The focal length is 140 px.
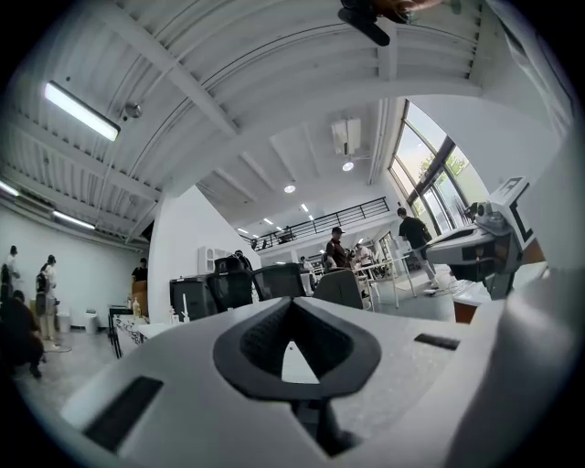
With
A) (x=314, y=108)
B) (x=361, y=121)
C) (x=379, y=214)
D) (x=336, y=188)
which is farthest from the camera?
(x=336, y=188)

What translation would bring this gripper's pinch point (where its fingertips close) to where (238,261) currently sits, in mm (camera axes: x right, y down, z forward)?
(-560, 278, 1232)

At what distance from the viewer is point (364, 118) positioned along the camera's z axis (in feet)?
12.573

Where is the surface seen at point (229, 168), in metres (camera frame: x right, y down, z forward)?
(-2.726, -2.698, 5.473)

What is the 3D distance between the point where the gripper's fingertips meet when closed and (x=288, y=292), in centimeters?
121.7

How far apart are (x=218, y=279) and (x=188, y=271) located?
4.480ft

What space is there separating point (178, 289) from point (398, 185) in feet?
24.384

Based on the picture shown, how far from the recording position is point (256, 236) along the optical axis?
25.089ft

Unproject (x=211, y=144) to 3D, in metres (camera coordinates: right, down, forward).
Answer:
(-0.966, -1.025, 1.365)

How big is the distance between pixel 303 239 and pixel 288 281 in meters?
5.059

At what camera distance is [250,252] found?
4.681 meters

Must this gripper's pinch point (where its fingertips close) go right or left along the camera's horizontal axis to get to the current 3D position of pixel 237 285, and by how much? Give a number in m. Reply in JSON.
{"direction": "left", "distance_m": 0.559}

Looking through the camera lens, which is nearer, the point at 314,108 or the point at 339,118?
the point at 314,108

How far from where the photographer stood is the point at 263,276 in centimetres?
122.8

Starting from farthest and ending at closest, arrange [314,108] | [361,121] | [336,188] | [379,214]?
[336,188] > [379,214] > [361,121] > [314,108]

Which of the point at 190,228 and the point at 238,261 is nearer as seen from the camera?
the point at 238,261

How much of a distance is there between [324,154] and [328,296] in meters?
6.045

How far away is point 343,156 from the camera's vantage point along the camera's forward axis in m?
5.707

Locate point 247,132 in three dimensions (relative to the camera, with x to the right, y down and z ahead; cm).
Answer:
(-47.0, -103.4, 123.7)

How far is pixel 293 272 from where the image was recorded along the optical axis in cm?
117.8

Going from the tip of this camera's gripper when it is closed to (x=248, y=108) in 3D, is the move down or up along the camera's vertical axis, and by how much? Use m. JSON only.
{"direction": "up", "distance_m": 1.362}

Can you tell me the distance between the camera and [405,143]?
11.202 ft

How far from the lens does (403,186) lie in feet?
15.132

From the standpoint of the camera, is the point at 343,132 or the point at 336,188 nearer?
the point at 343,132

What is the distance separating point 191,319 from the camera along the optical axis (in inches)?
51.28

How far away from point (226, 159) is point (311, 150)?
190.72 inches

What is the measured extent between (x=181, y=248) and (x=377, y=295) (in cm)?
421.9
